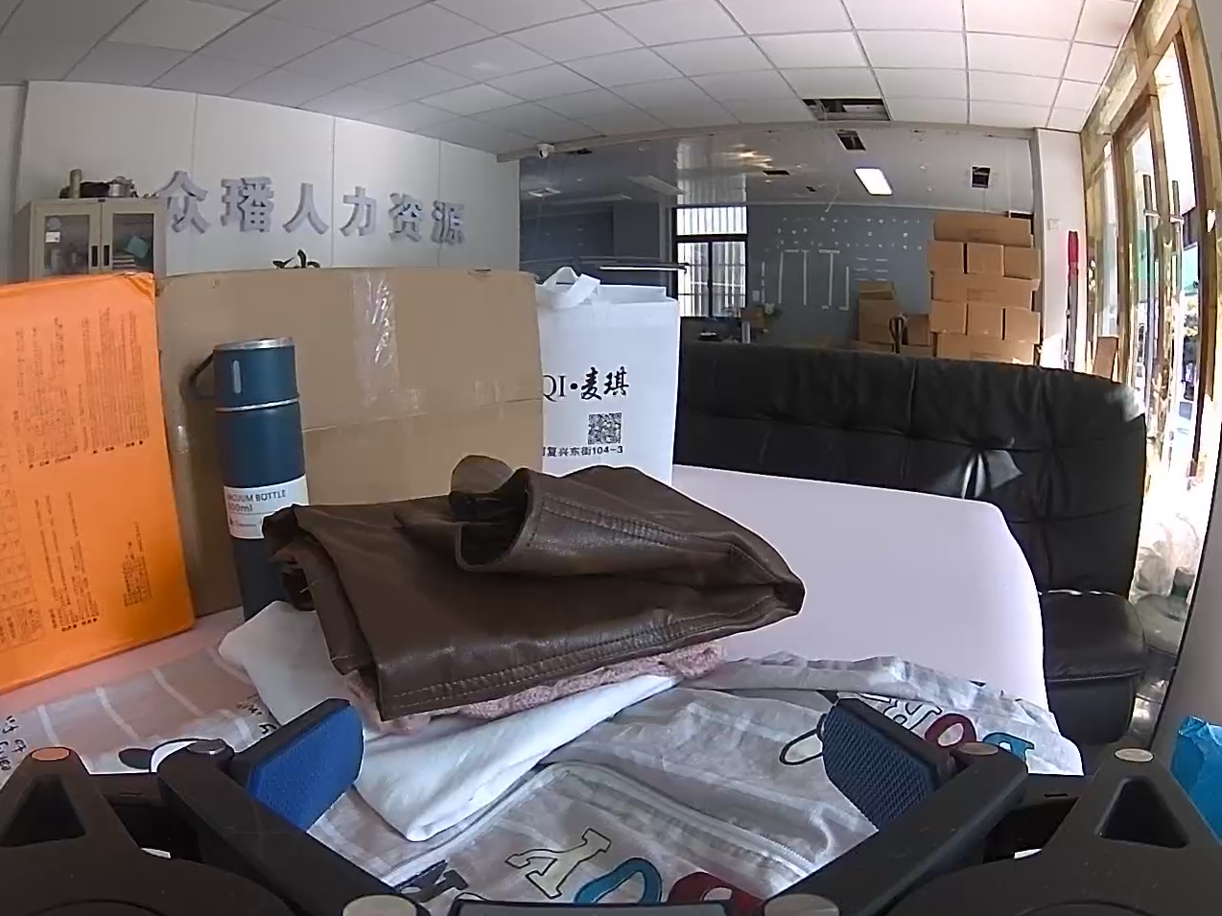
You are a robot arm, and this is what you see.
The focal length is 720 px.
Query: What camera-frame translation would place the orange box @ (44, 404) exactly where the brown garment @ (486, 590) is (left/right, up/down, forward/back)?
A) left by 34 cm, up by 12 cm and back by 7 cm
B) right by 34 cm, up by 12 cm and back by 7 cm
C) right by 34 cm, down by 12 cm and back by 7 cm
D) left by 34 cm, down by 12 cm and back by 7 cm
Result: C
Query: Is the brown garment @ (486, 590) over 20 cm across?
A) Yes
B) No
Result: B
